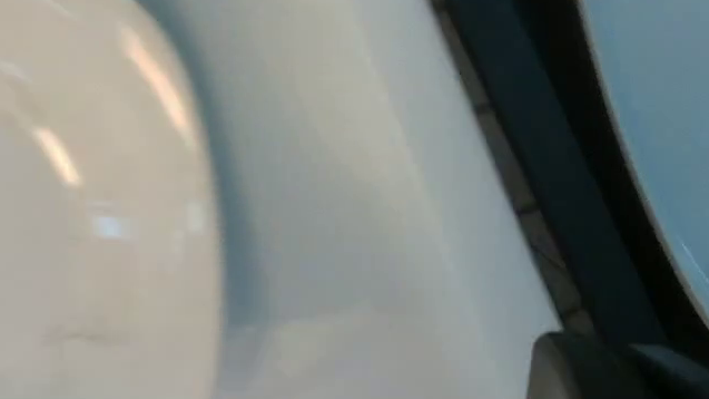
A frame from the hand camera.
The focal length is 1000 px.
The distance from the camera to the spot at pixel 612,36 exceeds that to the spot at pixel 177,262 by 19.4 centimeters.
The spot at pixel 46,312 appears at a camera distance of 21.0 centimeters.
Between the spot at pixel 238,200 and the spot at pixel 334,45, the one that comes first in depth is the spot at pixel 334,45.
